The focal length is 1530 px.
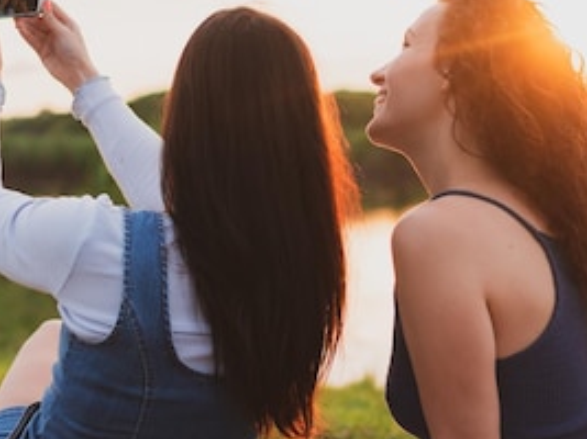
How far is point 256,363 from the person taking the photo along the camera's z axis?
2739mm

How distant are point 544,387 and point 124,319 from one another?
29.6 inches

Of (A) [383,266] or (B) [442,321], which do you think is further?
(A) [383,266]

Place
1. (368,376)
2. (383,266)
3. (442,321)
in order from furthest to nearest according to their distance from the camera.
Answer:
(383,266), (368,376), (442,321)

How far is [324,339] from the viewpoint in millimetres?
2850

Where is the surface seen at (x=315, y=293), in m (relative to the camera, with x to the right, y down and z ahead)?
(0.04, 0.13, 2.78)

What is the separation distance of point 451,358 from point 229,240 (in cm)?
44

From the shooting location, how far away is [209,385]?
2.79m

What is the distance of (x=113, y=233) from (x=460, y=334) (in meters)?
0.64

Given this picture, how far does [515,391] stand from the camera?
2.67m

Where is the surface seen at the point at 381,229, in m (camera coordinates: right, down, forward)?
(0.89, 0.10, 15.47)

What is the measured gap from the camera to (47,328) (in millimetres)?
3502

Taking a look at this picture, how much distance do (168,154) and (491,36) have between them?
61 centimetres

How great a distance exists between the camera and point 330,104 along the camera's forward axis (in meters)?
2.84

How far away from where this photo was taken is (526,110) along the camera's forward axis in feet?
8.86

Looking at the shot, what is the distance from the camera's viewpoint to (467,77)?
2726 millimetres

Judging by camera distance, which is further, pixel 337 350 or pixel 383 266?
pixel 383 266

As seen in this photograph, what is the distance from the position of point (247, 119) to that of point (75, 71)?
818mm

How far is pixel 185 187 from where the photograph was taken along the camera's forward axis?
270cm

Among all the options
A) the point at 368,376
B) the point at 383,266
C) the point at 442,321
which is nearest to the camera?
the point at 442,321

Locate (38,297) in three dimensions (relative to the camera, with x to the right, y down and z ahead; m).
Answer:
(-1.84, 0.56, 10.97)

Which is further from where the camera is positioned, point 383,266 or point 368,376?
point 383,266

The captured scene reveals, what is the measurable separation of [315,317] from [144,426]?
1.23 feet
